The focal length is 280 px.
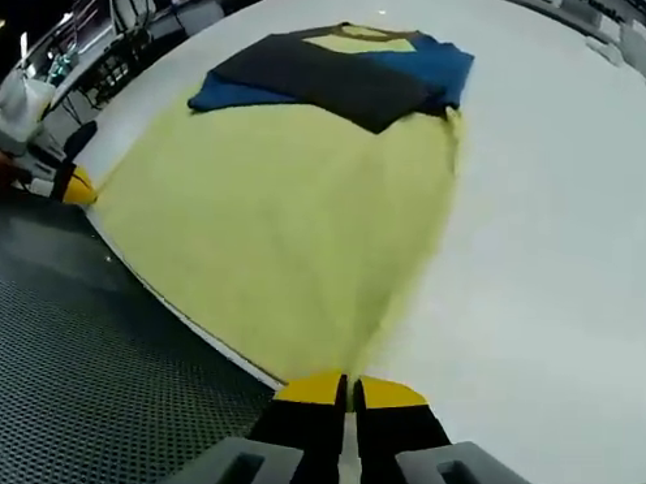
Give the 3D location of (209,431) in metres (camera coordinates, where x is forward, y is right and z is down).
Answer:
(0.126, -0.071, 0.112)

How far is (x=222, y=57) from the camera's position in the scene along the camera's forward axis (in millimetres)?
365

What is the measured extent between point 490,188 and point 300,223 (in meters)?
0.14

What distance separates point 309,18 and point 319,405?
587 millimetres

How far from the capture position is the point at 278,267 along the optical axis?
167 millimetres

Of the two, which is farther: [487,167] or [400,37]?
[400,37]

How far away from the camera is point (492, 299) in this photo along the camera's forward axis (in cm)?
13.4

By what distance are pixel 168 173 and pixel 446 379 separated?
28.2 cm

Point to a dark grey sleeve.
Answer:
(331, 77)

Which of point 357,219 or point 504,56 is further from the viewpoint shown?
point 504,56

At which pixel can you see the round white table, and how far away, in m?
[565, 249], 0.136 m

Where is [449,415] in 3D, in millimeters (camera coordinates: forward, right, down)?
(111, 64, 91)

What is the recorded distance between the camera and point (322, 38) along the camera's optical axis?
1.050ft

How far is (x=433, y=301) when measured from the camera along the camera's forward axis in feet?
0.47

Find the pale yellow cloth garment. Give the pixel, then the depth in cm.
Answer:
(279, 216), 18.5 cm

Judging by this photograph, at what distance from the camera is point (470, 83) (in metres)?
0.23

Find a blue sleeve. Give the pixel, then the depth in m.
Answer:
[442, 60], 0.252 m

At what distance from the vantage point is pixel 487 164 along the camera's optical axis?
17.8cm

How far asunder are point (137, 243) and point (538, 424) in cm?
32.3

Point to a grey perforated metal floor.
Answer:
[57, 366]

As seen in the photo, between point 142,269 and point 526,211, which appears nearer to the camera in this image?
point 526,211

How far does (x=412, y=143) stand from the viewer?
0.20 m
